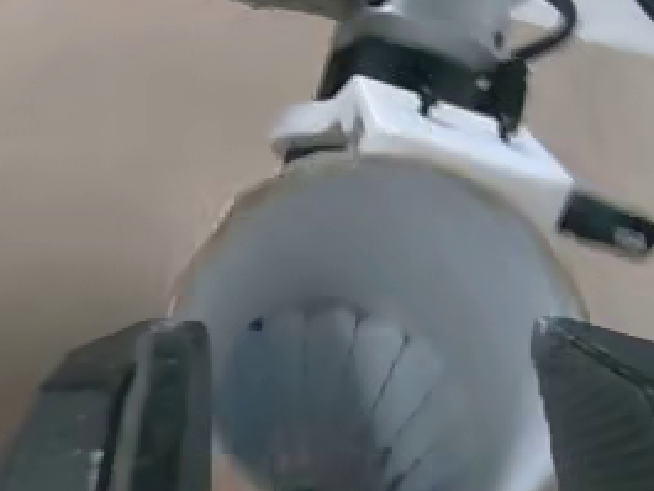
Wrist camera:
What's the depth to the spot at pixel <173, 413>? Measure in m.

0.071

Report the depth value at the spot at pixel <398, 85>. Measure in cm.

26.0

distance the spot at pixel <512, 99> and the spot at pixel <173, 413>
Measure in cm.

21.8

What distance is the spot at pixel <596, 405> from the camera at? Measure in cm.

8.5

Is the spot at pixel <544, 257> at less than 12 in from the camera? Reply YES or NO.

YES.

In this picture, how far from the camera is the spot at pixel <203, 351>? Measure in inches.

3.3

